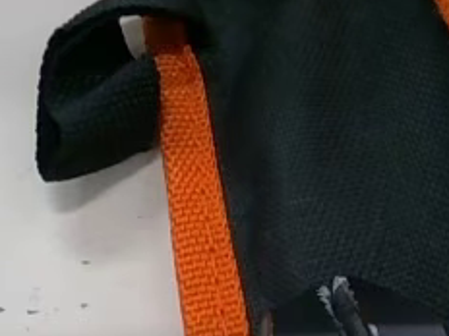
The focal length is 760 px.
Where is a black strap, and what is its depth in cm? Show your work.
Location: (95, 91)
Endpoints: (45, 53), (159, 95)
Apparent size = sqrt((159 - 45)^2 + (95 - 53)^2) = 121 px
Actual size: about 2.0 cm
Depth = focal length * actual size / apparent size = 760 * 2.0 / 121 = 12.6 cm
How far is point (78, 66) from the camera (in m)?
0.13
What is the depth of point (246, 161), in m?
0.12
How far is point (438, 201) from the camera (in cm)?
11.2
